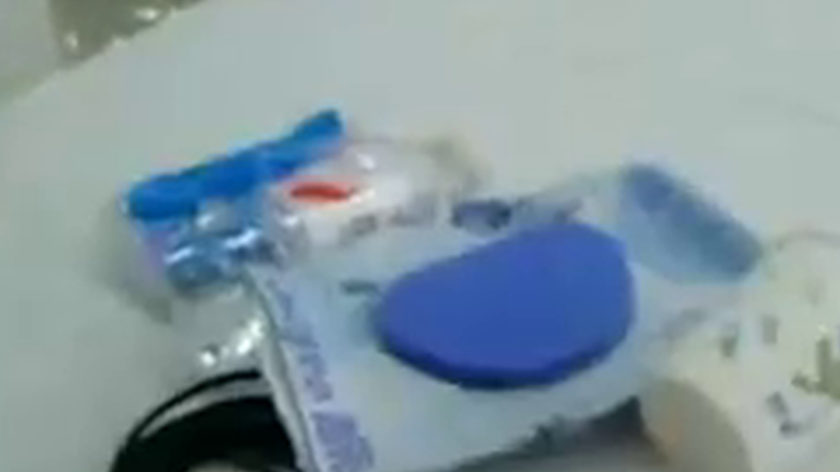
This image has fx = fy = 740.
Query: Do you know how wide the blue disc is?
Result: 9.9 centimetres
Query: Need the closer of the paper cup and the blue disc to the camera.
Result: the paper cup
